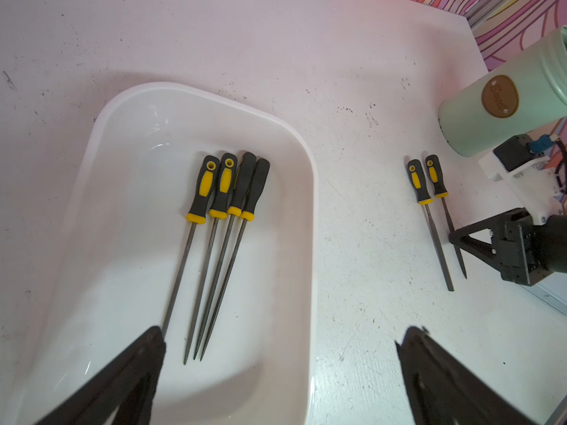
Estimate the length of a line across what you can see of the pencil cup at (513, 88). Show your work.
True size ≈ 9.6 cm
Edges: (502, 64), (531, 129)
Size in pixels = √((531 - 502)² + (129 - 64)²) = 71 px
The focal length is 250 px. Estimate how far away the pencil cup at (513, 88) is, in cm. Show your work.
Distance from the camera = focal length · true size / size in pixels = 250 · 9.6 / 71 = 33.8 cm
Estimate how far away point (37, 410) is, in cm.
13.2
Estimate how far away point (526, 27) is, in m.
0.542
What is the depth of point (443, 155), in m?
0.411
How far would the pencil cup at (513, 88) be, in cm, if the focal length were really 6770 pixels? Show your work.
Distance from the camera = focal length · true size / size in pixels = 6770 · 9.6 / 71 = 915.4 cm
